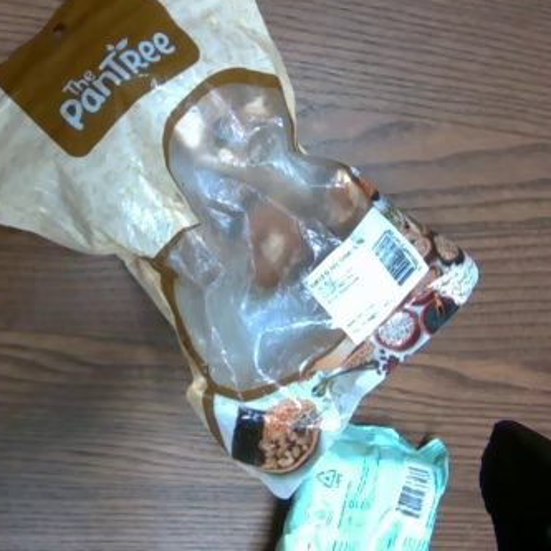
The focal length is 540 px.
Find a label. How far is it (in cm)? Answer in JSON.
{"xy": [369, 275], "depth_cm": 23.2}
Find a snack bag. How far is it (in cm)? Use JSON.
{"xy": [114, 146], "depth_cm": 19.9}
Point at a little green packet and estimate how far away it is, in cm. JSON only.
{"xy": [373, 490], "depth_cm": 25.8}
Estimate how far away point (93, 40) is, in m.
0.208
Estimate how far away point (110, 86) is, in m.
0.200
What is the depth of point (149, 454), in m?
0.260
